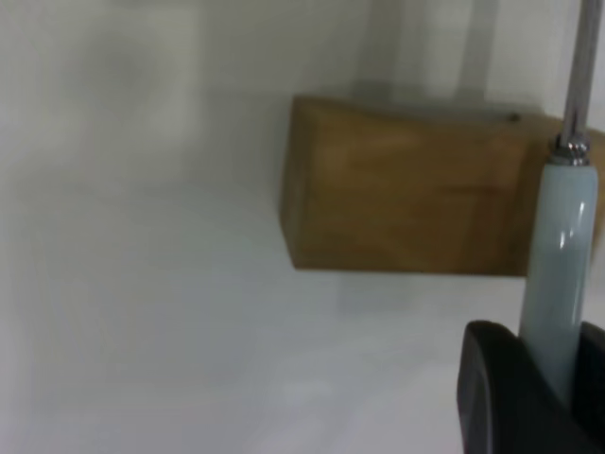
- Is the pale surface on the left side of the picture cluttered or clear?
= It is clear, with no objects lying on it.
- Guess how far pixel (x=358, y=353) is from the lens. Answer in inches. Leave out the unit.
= 6.4
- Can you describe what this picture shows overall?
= A brown, box-shaped object rests on a pale, plain surface. In front of it, on the right, is a slim utensil-like item with a light grey-blue handle and a metallic shaft. Black gripper parts show at the lower right, and the picture is a little blurry.
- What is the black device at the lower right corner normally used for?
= It is a gripper, used for grasping and holding objects.
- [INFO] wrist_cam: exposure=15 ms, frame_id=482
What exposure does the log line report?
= The log line reports an exposure of 15 ms.
